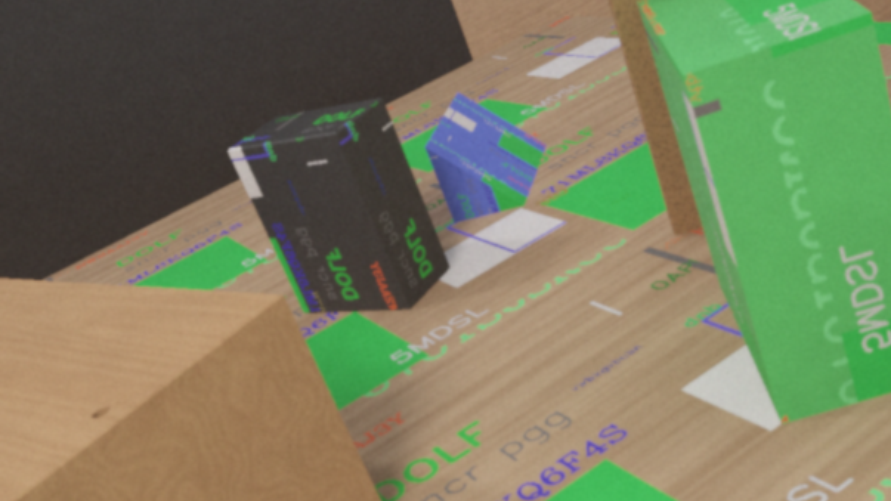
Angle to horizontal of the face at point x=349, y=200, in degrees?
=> 90
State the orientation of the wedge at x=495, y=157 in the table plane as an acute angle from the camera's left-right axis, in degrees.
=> 77
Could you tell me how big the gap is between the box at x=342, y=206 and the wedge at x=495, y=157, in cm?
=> 4.3
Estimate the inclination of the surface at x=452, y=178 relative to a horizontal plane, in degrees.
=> 90
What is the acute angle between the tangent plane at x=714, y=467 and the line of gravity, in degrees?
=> 90
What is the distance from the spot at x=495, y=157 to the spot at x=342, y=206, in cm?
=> 11.2
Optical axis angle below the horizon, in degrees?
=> 22
